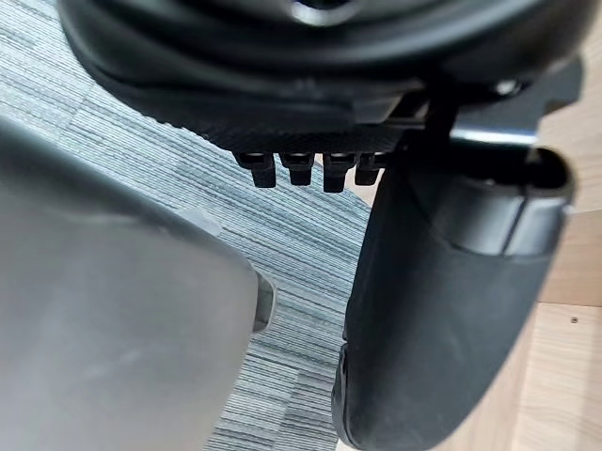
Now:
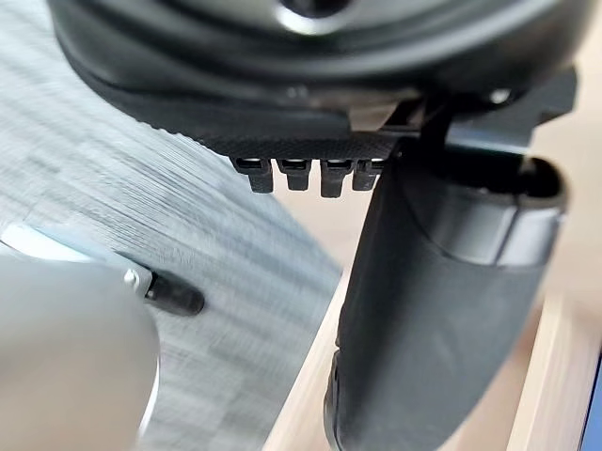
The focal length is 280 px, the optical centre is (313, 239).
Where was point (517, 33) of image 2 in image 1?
on the gripper
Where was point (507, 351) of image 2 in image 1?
on the gripper
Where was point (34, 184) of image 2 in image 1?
hidden
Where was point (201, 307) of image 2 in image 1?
hidden
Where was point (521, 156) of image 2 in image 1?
on the gripper
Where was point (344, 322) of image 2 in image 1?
on the gripper
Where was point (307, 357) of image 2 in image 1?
hidden
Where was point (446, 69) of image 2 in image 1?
on the gripper
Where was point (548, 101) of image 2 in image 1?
on the gripper
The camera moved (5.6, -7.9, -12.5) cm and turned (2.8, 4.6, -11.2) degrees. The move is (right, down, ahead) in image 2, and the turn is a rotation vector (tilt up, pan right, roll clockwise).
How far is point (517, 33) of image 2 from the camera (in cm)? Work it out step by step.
Match in image 1: it moves with the camera, so can't triangulate
Depth ≈ 3.8 cm
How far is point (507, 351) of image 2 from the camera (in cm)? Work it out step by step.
Match in image 1: it moves with the camera, so can't triangulate
Depth ≈ 5.3 cm
